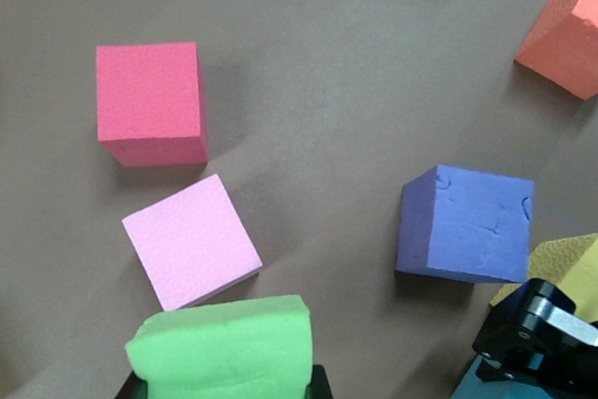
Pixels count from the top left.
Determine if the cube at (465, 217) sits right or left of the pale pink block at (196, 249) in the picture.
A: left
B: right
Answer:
B: right
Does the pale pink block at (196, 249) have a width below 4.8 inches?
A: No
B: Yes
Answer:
B: Yes
